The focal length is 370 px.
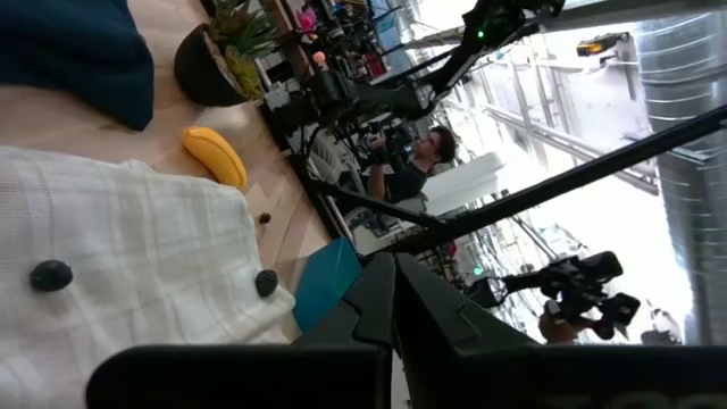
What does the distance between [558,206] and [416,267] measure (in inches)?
182.21

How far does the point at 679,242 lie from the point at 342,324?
3.24m

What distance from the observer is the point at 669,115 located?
7.089 ft

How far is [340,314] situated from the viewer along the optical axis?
0.07m

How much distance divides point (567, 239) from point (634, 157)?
3812 millimetres

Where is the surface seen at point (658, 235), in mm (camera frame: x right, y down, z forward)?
(2441, 228, 3043)

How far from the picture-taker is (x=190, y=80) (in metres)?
0.45

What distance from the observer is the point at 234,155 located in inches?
16.94

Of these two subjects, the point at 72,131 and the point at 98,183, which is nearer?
the point at 98,183

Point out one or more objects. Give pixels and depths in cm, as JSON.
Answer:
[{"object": "banana", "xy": [216, 153], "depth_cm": 41.1}, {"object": "checked cloth", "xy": [125, 250], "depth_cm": 22.7}]

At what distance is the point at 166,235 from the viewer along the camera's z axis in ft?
0.88

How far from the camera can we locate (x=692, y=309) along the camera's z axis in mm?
2603

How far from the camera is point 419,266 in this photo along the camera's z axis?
9.6 cm

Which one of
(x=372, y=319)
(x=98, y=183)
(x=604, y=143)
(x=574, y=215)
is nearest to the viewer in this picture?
(x=372, y=319)

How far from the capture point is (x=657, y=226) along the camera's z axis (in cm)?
303.2

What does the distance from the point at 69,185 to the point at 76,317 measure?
7.0cm

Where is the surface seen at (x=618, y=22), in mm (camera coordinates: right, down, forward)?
(1494, -1101, 2154)
